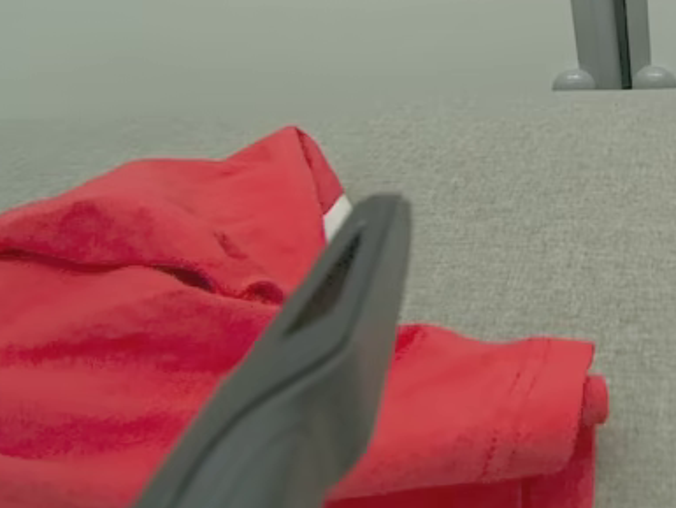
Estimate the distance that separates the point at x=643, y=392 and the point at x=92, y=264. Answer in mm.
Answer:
I get 166 millimetres.
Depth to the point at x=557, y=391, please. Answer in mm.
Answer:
It's 201 millimetres away.
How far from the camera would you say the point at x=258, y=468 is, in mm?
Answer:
That's 76 millimetres.
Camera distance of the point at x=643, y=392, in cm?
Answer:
About 23.6 centimetres from the camera.
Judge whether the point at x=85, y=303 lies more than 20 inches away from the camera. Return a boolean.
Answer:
False
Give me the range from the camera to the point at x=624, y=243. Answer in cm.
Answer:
About 29.3 centimetres from the camera.
